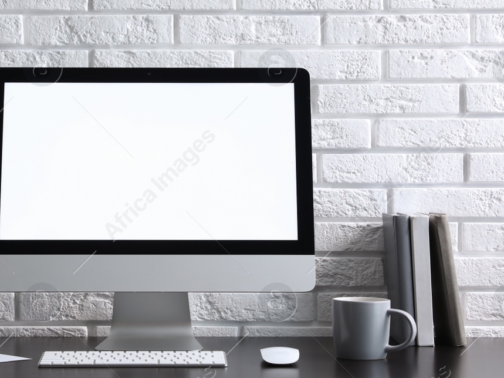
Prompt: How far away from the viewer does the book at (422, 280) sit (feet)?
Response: Maybe 4.9 ft.

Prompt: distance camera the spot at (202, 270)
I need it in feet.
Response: 4.7 ft.

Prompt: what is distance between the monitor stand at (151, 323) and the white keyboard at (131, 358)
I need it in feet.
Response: They're about 0.5 ft apart.

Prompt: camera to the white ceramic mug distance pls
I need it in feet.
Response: The camera is 4.6 ft from the white ceramic mug.

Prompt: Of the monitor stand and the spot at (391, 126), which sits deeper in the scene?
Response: The spot at (391, 126) is further away.

